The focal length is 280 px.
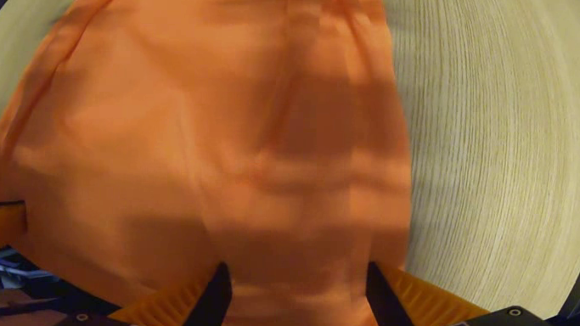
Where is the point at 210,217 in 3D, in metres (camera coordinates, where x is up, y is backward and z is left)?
(-0.032, -0.133, 0.041)

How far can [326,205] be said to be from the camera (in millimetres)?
130

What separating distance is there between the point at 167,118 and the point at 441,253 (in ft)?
0.56

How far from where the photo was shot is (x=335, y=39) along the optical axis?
134 millimetres

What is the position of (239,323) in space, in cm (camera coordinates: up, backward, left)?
(-10.7, -13.2, 2.9)

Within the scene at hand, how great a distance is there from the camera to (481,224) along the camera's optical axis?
12.6 cm

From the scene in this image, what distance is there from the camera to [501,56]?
140mm

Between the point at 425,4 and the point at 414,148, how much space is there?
0.12 meters

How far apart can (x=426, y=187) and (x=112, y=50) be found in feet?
0.69

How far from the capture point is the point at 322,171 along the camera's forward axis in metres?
0.13

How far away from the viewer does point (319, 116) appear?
13.2 centimetres

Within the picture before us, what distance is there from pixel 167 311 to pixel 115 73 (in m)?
0.15

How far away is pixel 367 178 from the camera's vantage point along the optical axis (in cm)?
13.0

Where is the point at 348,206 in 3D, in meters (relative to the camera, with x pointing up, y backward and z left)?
(-0.024, -0.129, -0.029)

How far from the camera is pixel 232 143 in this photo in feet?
0.44

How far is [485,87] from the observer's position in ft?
0.45

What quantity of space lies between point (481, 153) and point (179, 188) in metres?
0.17

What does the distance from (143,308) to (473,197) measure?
179mm
